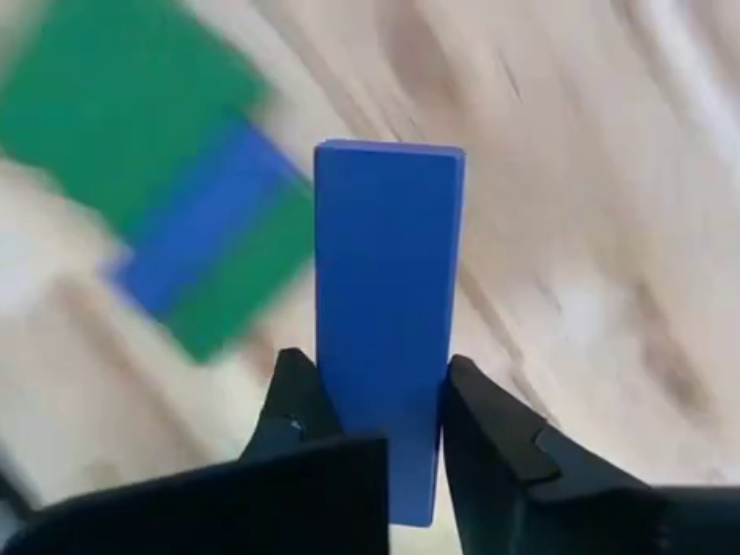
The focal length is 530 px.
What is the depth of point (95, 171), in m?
0.176
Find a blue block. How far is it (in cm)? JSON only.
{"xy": [389, 184], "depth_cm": 8.1}
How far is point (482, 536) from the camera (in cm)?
7.3
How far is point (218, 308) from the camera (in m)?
0.181
